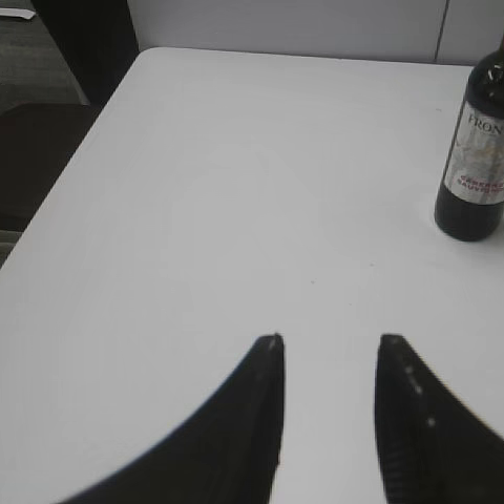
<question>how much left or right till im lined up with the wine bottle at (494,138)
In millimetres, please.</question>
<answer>Maybe 120 mm right.</answer>
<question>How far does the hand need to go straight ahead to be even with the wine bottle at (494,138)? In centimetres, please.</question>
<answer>About 27 cm along the axis.</answer>
